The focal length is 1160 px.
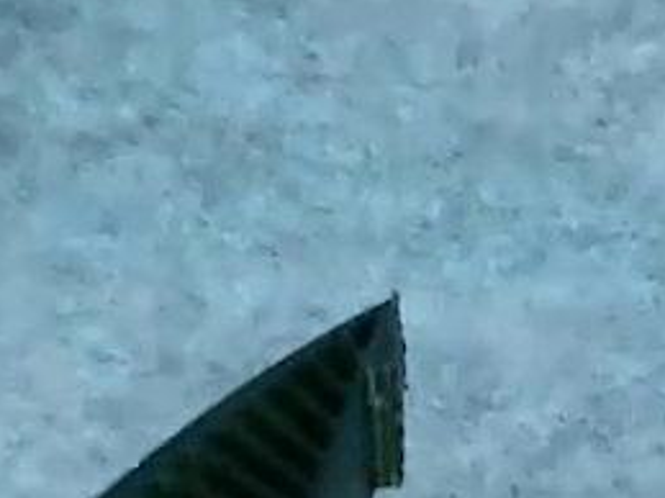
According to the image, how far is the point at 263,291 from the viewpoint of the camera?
0.139 m

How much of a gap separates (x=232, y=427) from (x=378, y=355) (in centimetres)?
1.9

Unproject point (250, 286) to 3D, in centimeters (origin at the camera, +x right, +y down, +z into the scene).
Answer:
(-1.0, 0.4, 13.9)

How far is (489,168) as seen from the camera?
0.423 ft

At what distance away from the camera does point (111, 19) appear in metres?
0.129

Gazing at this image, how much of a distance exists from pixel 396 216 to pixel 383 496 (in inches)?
1.49

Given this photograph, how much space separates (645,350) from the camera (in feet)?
0.441

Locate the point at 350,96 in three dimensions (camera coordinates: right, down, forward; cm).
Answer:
(0.2, -1.7, 12.8)

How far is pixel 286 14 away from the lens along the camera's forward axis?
4.96 inches

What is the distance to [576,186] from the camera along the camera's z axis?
5.04 inches

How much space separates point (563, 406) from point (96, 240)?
5.9 centimetres

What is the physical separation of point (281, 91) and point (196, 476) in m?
0.047

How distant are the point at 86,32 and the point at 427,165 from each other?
40 millimetres

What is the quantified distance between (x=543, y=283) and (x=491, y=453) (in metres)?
0.024

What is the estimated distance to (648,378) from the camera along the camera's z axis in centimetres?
13.6

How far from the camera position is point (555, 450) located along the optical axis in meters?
0.141

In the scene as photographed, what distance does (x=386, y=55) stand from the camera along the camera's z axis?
0.126 meters

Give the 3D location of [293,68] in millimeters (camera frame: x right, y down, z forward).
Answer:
(-4, -20, 128)
